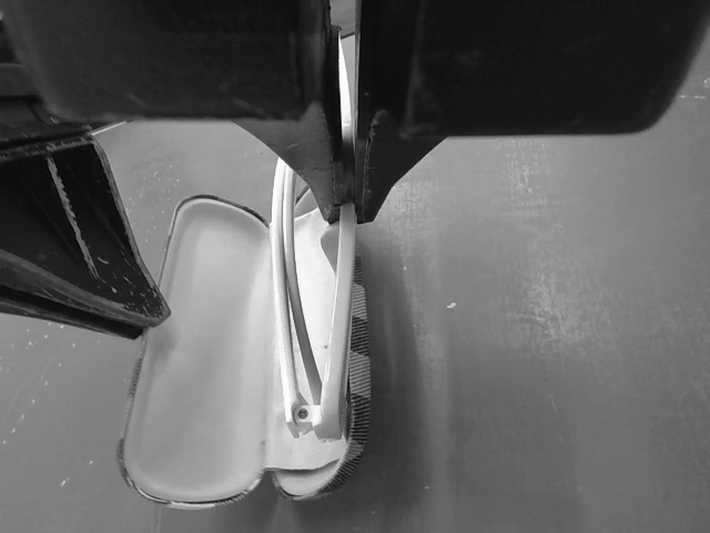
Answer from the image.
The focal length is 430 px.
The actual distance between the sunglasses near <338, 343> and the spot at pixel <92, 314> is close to 12.2 centimeters.
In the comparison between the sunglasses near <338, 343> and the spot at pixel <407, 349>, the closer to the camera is the sunglasses near <338, 343>.
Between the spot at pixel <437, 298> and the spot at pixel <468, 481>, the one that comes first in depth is the spot at pixel <468, 481>.
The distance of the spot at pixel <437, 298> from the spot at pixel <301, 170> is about 12.9 centimeters.
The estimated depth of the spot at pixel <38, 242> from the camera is 14.9 centimeters.
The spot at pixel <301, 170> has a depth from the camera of 9.8 centimeters.
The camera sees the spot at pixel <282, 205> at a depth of 14.0 centimeters.
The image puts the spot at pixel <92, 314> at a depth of 17.3 centimeters.
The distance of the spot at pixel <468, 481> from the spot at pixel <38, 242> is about 17.7 centimeters.
